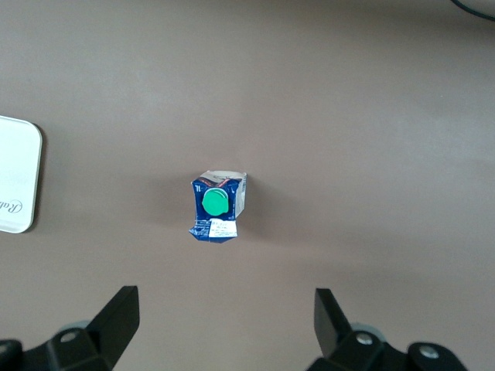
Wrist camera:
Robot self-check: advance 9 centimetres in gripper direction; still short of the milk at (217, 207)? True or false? true
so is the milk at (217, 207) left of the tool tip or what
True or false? true
